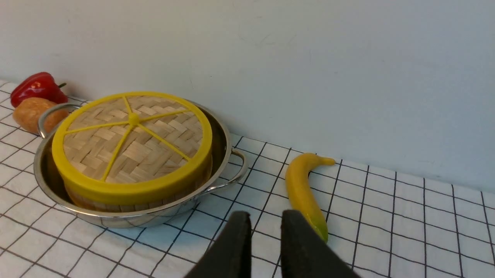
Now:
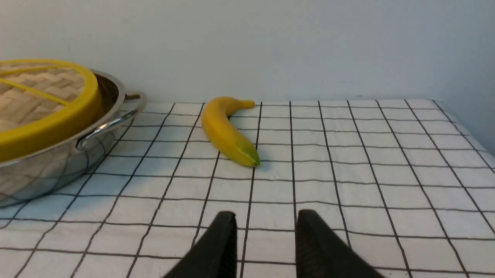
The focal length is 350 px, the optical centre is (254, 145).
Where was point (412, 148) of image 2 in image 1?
[470, 257]
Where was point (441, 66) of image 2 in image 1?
out of view
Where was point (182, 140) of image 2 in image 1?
[266, 191]
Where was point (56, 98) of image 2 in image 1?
[182, 152]
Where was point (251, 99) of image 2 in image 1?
[332, 158]
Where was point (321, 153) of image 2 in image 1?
[384, 239]
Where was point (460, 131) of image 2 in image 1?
out of view
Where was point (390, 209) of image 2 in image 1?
out of view
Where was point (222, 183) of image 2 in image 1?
hidden
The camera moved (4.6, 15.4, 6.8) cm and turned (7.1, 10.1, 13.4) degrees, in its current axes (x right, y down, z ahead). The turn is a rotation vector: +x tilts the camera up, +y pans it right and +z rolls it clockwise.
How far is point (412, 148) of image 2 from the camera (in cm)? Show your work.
Same point in image 1: (470, 257)
Lens distortion: small
With the camera's turn undone = (470, 257) rotated by (-7.1, -10.1, -13.4) degrees = (422, 249)
Disparity in y = 249 - 148 = 101 px
Pixels from centre = 249 - 145 = 104 px
Depth = (focal length · move down - pixels from centre · move ahead) / disparity = (350 · 15.4 - 104 · 6.8) / 101 = (5390 - 707.2) / 101 = 4682.8 / 101 = 46.4 cm
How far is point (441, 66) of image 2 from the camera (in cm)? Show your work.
Same point in image 1: out of view, so can't triangulate
Depth ≈ 55.5 cm
